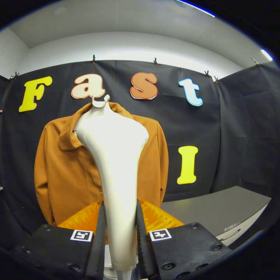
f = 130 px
Q: i need the depth for the spot at pixel column 181, row 150
Report lengths in meters.
A: Depth: 0.883m.
Q: depth of the white garment steamer at column 114, row 167
Report lengths in meters.
A: The camera is 0.114m from the white garment steamer at column 114, row 167.
Q: From this vantage point, how far off is the grey tabletop at column 215, row 212 in meters?
A: It's 0.339m away.
Q: I wonder if the spot at pixel column 42, row 181 is further away from the camera than the spot at pixel column 123, row 228.
A: yes
